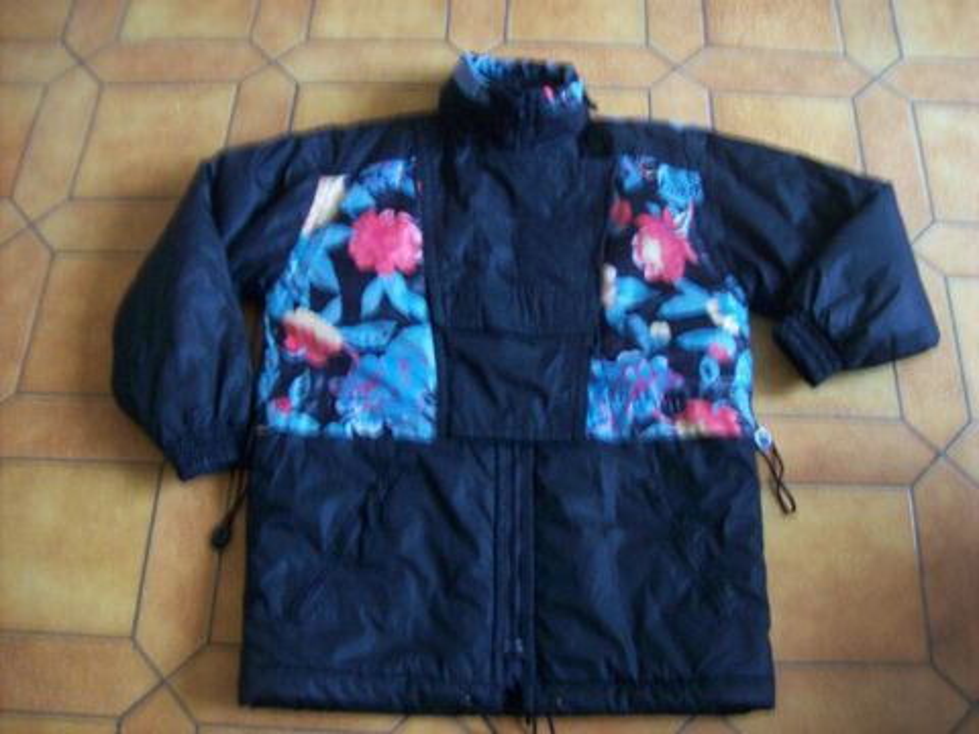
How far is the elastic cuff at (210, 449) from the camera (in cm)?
126.4
